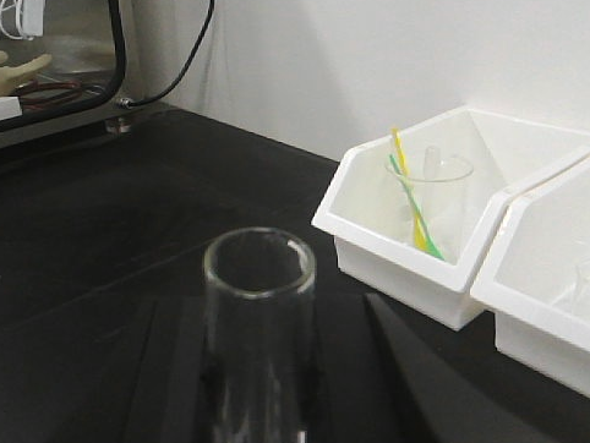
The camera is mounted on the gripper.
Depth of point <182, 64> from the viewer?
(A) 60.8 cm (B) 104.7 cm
B
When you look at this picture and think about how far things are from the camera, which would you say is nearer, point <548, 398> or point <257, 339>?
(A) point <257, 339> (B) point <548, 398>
A
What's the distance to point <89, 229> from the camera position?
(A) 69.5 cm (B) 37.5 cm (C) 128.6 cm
A
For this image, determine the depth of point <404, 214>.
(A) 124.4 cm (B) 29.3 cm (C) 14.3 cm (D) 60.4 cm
D
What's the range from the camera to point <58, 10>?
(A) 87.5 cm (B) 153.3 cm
A
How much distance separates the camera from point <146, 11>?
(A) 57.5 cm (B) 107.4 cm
B
